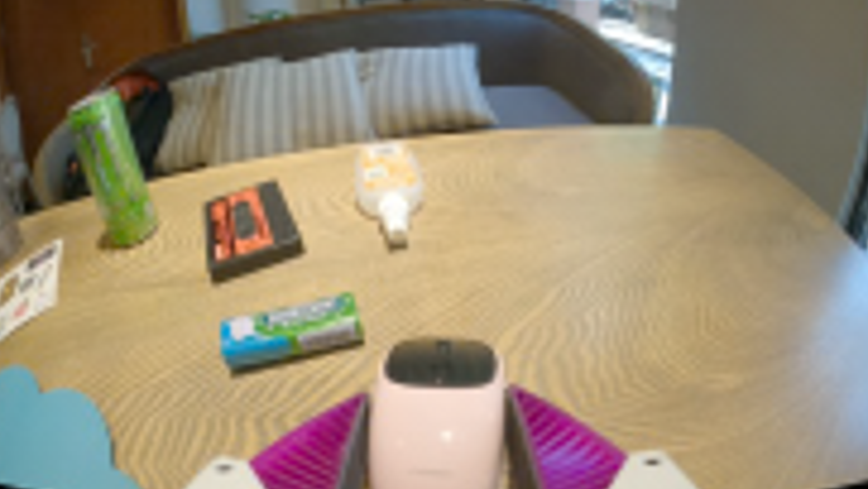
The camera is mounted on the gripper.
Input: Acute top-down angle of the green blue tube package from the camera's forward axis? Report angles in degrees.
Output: 72
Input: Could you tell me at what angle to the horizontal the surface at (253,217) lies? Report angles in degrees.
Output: 2
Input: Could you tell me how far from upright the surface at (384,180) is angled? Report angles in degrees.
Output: 88
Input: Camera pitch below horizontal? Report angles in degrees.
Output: 36
